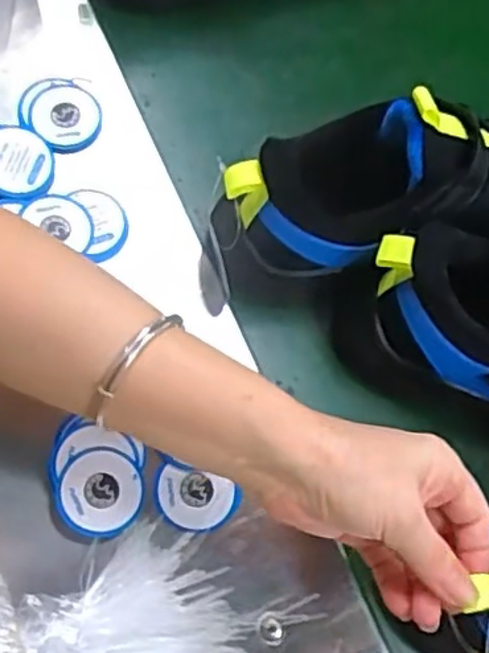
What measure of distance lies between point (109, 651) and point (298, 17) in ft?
1.597

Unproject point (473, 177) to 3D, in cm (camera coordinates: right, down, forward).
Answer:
(13.3, -8.7, 46.8)

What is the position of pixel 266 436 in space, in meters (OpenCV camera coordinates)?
(0.009, 0.051, 0.357)

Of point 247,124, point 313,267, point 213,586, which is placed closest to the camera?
point 213,586

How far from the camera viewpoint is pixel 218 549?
443 millimetres

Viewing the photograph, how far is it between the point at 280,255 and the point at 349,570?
0.196 metres

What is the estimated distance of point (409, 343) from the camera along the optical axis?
49.5 cm

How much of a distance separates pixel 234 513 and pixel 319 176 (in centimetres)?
20.5

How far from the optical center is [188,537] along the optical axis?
1.449ft

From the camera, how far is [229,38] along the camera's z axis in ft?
1.993

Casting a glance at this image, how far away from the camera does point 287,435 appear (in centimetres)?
35.7

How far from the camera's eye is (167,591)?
1.384ft

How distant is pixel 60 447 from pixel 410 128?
265 millimetres

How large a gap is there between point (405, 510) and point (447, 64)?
1.292ft

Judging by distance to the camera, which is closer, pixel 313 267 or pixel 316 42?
pixel 313 267

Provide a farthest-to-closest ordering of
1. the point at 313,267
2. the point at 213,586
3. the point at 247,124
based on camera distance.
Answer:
the point at 247,124, the point at 313,267, the point at 213,586

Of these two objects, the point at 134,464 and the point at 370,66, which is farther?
the point at 370,66

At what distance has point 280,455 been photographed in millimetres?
356

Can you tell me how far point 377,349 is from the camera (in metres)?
0.515

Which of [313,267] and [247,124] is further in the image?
[247,124]

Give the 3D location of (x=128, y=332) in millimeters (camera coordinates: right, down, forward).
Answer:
(-57, 3, 372)

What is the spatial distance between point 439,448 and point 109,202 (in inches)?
10.20

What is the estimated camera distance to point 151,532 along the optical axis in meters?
0.437
